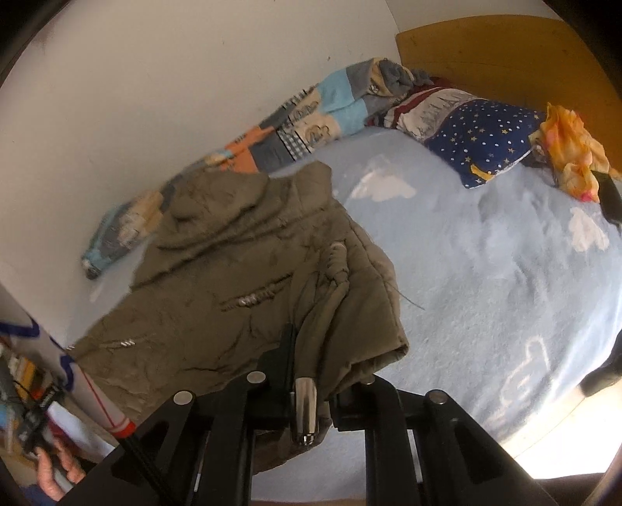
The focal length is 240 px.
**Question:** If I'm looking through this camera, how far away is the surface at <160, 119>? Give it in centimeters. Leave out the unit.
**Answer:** 93.5

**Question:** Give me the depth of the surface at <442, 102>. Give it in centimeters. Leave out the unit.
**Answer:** 50.6

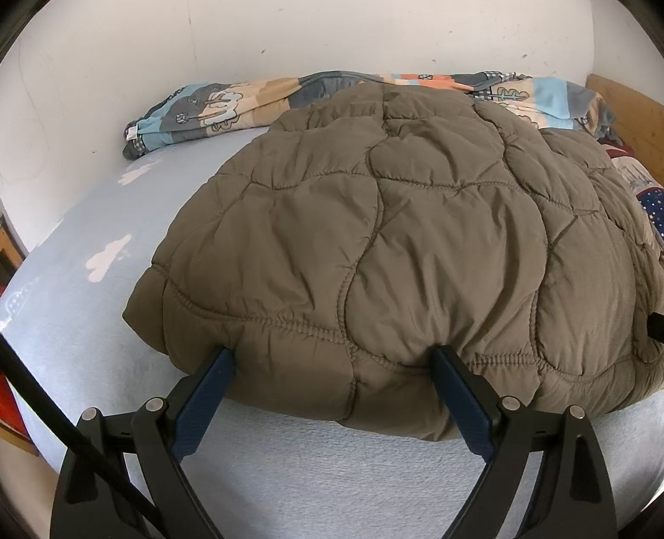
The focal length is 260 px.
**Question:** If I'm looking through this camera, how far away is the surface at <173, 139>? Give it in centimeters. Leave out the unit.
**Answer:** 65.8

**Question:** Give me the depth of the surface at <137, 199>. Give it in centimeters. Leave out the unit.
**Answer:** 41.2

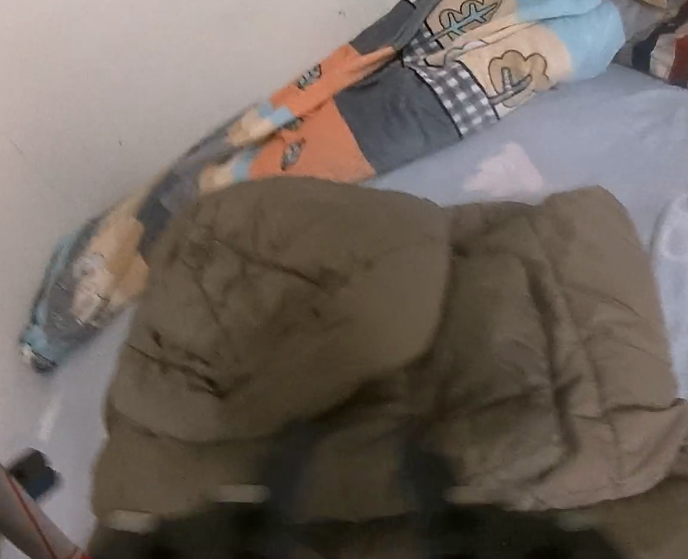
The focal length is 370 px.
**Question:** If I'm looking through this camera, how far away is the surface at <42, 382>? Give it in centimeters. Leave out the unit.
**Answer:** 77.3

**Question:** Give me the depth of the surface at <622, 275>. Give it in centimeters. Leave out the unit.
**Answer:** 16.0

